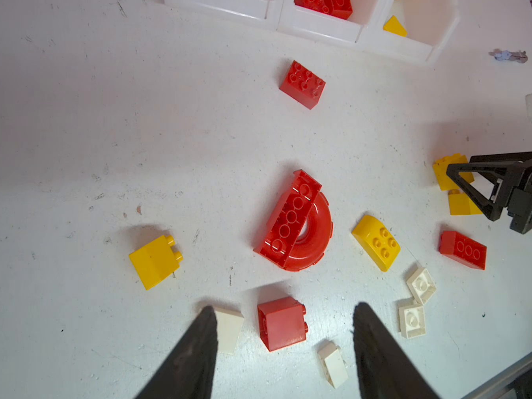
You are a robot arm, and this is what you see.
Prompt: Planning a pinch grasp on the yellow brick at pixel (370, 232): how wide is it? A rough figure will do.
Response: about 36mm

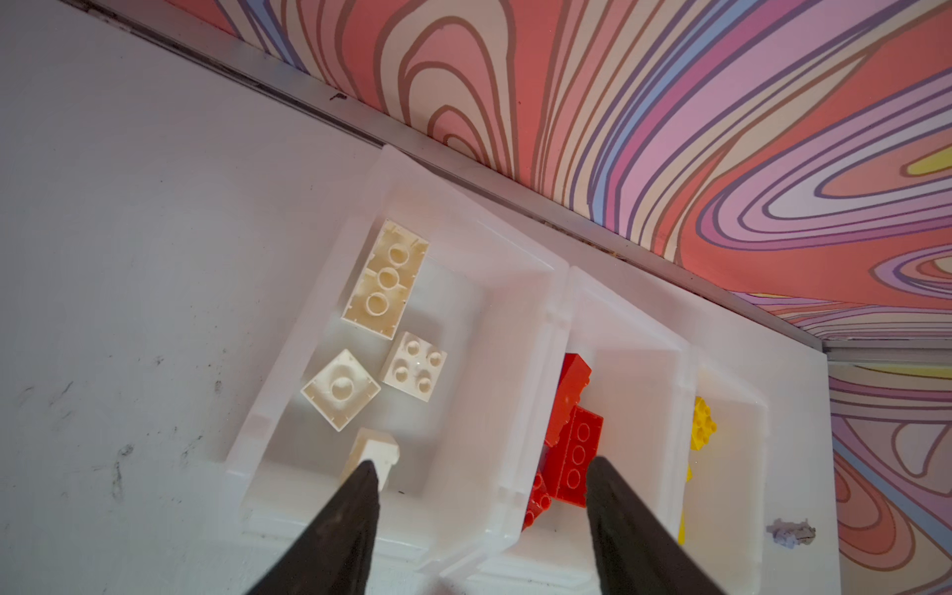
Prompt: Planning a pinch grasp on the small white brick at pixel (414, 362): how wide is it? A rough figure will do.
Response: about 34mm

